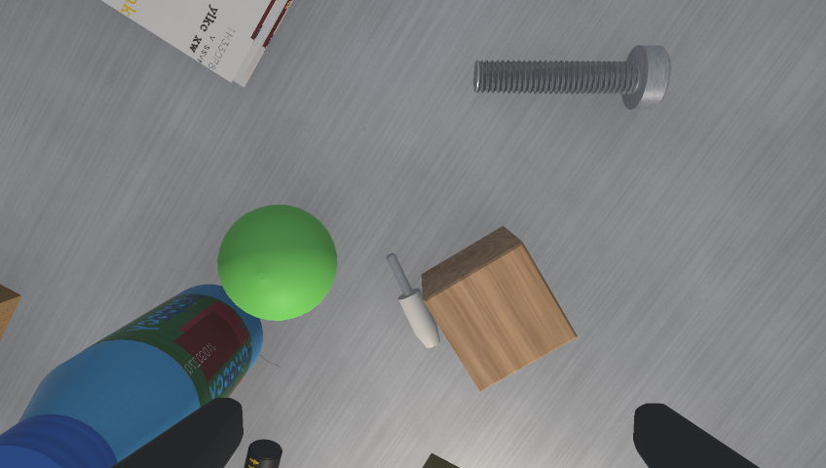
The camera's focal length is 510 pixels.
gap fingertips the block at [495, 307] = 7 cm
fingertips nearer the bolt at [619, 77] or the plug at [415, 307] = The plug
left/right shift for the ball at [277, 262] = 5 cm left
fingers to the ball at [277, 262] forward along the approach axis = 6 cm
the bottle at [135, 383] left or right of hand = Left
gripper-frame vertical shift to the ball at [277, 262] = 2 cm up
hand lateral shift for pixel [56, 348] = 16 cm left
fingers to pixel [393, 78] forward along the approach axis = 10 cm
